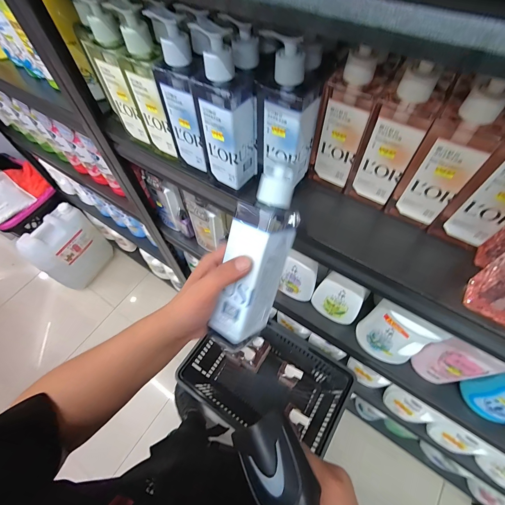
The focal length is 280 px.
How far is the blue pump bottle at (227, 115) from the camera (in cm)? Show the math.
Edge pixels: (200, 19), (238, 190)
Actual size ≈ 24.3 cm
Size in the image = √((238 - 200)² + (190 - 19)²) = 175 px
Depth = focal length · actual size / size in the image = 280 · 24.3 / 175 = 38.9 cm
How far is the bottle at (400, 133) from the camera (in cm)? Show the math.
Edge pixels: (433, 62), (364, 200)
Actual size ≈ 21.2 cm
Size in the image = √((433 - 364)² + (200 - 62)²) = 154 px
Depth = focal length · actual size / size in the image = 280 · 21.2 / 154 = 38.5 cm
